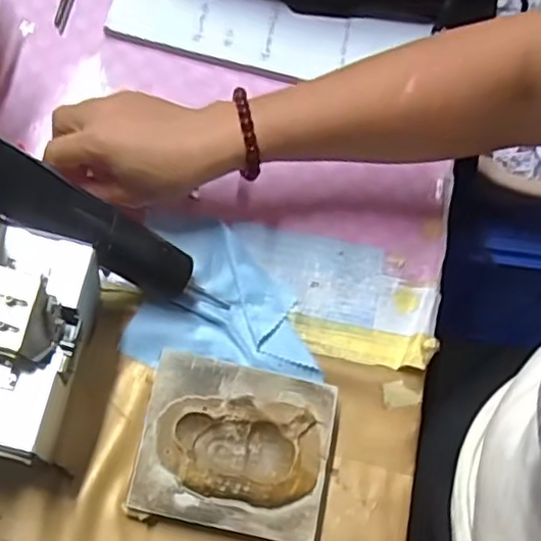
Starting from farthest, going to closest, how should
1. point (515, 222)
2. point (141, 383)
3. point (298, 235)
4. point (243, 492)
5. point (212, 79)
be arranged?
point (515, 222) > point (212, 79) > point (298, 235) > point (141, 383) > point (243, 492)

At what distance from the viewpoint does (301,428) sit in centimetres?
40.3

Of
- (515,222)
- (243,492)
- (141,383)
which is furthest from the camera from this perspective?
(515,222)

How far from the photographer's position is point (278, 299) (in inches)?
18.21

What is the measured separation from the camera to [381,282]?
1.586 feet

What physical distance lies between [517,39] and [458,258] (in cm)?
62.7

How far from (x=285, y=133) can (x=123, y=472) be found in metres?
0.236

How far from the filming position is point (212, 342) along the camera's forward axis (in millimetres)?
437

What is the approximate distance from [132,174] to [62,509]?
217mm

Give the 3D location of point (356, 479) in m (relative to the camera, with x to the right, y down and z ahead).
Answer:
(0.057, 0.138, 0.423)

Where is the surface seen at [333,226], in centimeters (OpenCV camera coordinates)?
(4.4, -3.0, 49.6)

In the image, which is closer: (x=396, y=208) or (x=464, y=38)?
(x=464, y=38)

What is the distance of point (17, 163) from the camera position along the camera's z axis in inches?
14.57

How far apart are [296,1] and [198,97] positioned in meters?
0.115

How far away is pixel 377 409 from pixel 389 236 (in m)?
0.131

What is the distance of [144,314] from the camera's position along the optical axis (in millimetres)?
432

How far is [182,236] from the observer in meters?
0.466

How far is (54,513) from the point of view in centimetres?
37.5

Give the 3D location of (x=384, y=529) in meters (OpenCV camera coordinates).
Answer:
(0.075, 0.169, 0.415)

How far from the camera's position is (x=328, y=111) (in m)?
0.427

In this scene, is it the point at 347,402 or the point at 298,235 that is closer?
the point at 347,402

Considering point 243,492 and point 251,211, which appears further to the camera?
point 251,211

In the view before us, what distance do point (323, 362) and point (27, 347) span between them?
20.6 cm
